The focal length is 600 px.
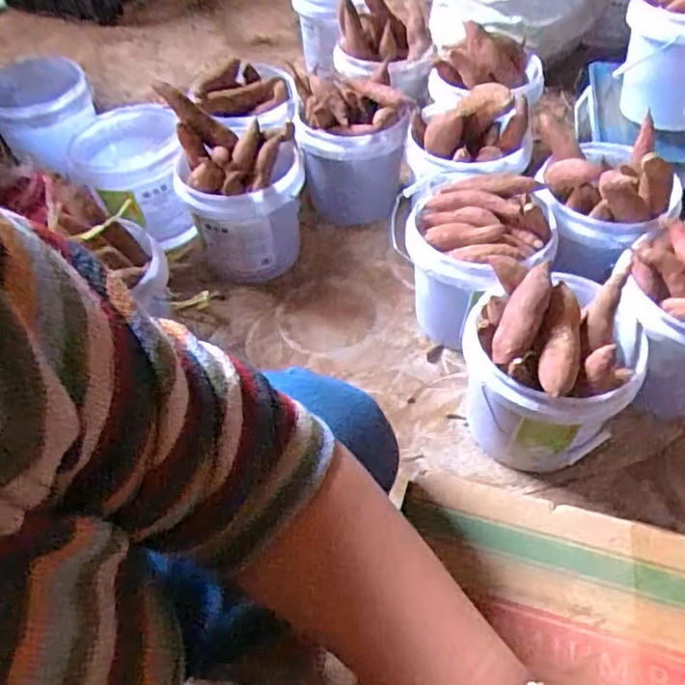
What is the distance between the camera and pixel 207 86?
1196 mm

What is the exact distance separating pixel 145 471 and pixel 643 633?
1.162ft

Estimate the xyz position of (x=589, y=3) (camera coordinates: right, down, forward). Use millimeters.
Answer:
(555, -761, 1357)

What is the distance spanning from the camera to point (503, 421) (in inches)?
29.02

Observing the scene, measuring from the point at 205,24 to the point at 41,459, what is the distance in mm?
2091

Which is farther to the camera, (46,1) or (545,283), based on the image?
(46,1)

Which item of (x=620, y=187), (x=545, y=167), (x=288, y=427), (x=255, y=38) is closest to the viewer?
(x=288, y=427)

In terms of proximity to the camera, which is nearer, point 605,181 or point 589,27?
point 605,181

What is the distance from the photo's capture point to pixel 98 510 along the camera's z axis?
24.0cm

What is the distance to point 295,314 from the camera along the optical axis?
3.413 ft

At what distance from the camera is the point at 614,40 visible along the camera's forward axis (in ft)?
4.935

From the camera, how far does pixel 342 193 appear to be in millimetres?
1231

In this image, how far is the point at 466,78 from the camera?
1.137m

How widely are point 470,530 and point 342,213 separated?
3.111 ft

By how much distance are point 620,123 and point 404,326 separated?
61.4 cm

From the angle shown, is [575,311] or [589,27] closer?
[575,311]

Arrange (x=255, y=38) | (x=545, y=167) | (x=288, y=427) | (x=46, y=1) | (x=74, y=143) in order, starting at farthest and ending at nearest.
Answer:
(x=46, y=1) > (x=255, y=38) > (x=74, y=143) > (x=545, y=167) > (x=288, y=427)

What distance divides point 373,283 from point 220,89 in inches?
20.12

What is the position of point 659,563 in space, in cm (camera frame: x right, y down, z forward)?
(22.8, 15.9, 43.4)

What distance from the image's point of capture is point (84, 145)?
1197 mm

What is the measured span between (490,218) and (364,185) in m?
0.402

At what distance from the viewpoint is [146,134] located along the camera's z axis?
3.644ft

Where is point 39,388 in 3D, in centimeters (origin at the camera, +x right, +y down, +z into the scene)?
(-9.6, 1.4, 19.1)
